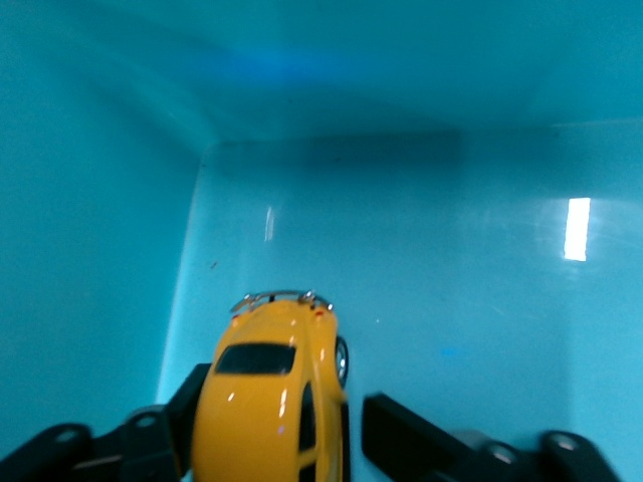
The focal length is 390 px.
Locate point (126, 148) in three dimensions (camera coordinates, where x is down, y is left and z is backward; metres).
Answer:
(-0.035, 0.073, -0.143)

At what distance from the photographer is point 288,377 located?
10.4 centimetres

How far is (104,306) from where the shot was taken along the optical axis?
137mm

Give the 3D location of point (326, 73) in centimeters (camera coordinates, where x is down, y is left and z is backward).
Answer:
(-5.8, -0.1, -13.2)

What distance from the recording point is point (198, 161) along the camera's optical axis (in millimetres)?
181

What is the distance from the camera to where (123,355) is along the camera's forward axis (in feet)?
0.475

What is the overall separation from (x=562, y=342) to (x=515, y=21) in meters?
0.100

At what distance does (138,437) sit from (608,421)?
0.141 m

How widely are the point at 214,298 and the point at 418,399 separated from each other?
9.4 cm

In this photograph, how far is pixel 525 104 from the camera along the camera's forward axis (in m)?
0.136

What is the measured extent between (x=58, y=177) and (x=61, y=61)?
0.036 meters

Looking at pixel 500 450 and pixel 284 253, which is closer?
pixel 500 450

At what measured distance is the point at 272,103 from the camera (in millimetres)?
152

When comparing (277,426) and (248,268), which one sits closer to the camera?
(277,426)

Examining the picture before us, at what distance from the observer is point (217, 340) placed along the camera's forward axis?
166 mm

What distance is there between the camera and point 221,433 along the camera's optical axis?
97mm

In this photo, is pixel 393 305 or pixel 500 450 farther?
pixel 393 305
